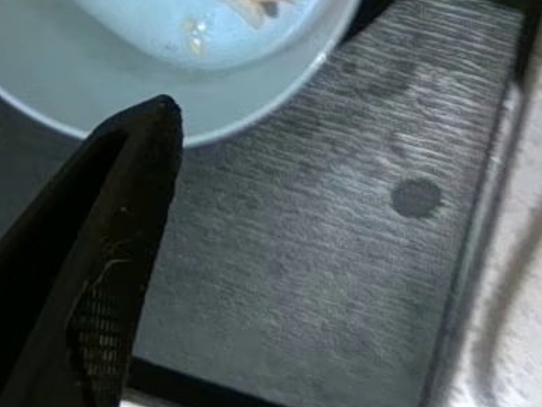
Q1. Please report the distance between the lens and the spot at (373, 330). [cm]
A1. 26.7 cm

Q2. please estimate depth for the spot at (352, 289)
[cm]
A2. 26.5 cm

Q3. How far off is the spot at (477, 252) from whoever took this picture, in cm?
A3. 25.2 cm

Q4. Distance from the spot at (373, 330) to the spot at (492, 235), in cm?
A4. 4.6 cm

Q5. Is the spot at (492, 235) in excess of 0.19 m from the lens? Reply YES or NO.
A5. YES

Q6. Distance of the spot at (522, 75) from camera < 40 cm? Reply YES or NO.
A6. YES

